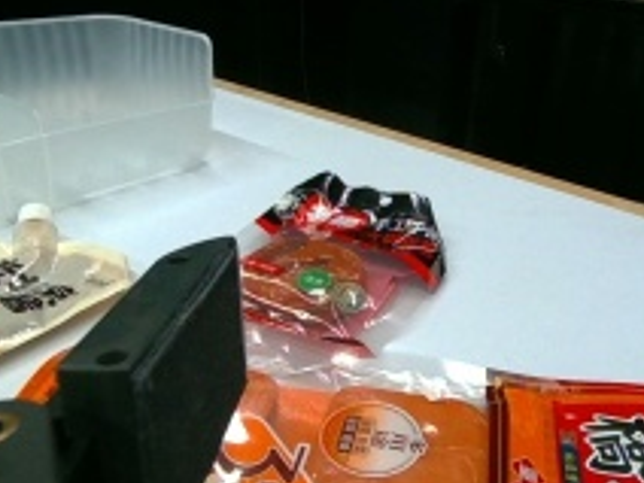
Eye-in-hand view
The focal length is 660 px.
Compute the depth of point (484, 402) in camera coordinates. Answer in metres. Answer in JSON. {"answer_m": 0.244}
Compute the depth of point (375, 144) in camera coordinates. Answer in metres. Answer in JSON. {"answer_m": 0.574}
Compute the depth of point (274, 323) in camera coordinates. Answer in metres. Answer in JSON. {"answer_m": 0.297}
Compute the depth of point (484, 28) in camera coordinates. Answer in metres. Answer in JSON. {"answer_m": 1.657}
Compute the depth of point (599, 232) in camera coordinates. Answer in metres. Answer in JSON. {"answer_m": 0.425}
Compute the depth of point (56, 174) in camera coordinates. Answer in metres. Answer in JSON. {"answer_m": 0.424}
